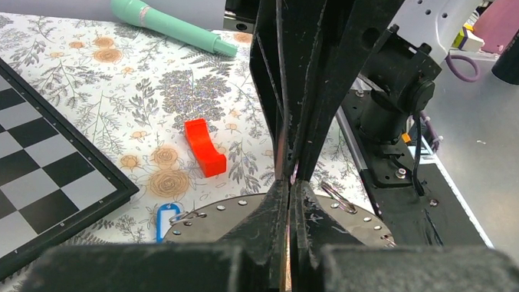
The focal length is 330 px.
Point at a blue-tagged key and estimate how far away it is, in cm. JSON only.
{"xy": [169, 211], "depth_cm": 33.4}
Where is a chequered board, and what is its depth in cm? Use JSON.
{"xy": [47, 183], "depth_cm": 31.7}
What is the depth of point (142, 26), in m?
0.574
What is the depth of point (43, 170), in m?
0.325
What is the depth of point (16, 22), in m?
0.528
